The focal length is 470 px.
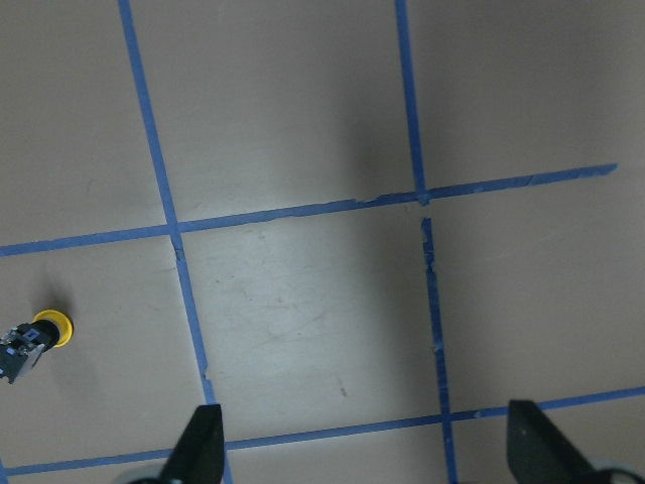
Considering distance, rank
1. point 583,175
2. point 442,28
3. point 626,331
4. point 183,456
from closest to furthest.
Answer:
point 183,456, point 442,28, point 583,175, point 626,331

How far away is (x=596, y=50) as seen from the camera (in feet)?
1.36

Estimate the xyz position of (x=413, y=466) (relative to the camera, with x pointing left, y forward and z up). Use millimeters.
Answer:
(-94, 503, -243)

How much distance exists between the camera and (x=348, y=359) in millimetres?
474

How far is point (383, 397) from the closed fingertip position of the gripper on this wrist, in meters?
0.34

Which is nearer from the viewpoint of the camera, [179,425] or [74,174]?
[74,174]

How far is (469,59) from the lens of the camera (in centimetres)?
41.4

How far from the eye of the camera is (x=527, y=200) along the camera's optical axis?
44.1 cm

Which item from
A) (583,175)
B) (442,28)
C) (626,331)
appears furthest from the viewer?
(626,331)

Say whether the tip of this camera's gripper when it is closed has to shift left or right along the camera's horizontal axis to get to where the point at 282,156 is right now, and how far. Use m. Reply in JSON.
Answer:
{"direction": "left", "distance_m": 0.053}

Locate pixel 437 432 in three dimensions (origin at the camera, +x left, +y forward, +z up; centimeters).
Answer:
(-11.7, 49.4, -20.2)

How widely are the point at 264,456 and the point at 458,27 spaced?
46.3 centimetres

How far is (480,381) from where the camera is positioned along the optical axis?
48.2 centimetres

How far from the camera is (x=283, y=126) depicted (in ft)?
1.39

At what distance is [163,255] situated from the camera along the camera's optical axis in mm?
448

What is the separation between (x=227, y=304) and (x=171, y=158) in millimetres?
148

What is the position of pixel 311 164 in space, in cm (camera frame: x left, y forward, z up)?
(1.4, 43.1, 7.1)

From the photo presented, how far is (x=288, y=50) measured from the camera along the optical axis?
41.0 centimetres

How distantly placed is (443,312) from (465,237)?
3.06 inches

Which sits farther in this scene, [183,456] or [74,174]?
[74,174]

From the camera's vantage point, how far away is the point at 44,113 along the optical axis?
0.42m

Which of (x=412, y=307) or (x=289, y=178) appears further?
(x=412, y=307)

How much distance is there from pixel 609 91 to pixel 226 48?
1.135 ft

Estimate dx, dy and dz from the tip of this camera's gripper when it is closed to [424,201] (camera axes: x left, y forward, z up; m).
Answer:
(-0.081, 0.280, 0.096)

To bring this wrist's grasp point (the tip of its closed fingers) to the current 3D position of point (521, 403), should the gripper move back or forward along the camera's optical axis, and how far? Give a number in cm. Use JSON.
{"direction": "back", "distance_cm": 2.2}

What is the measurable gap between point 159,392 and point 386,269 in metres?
0.26

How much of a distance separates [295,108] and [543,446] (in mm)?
356
